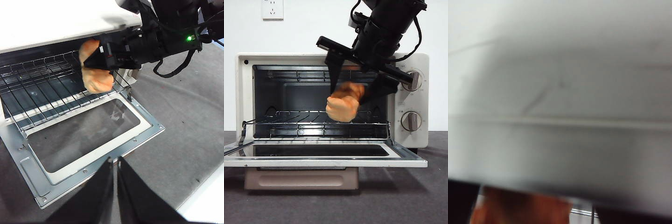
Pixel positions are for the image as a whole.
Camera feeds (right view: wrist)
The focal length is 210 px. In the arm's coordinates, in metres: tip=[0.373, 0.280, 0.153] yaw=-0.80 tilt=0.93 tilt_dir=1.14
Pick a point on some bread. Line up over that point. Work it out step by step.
Bread: pixel (519, 209)
Going straight down, the gripper lands at: (533, 161)
Error right in the image ≈ -0.020 m
Error up in the image ≈ -0.024 m
Image right, in the arm's axes = (cos(yaw), sin(yaw)) = (cos(-0.80), sin(-0.80)) = (0.697, -0.717)
Image up, in the arm's axes = (-sin(yaw), cos(yaw)) = (0.717, 0.697)
Move = error right × image right + error up × image up = -0.020 × (0.697, -0.717) + (-0.024) × (0.717, 0.697) = (-0.031, -0.002) m
Goal = tip + move = (0.373, 0.280) + (-0.031, -0.002) = (0.342, 0.278) m
Distance to move = √((-0.031)² + (-0.002)²) = 0.031 m
Already lined up (within 0.02 m)? 0.031 ≥ 0.02, so no
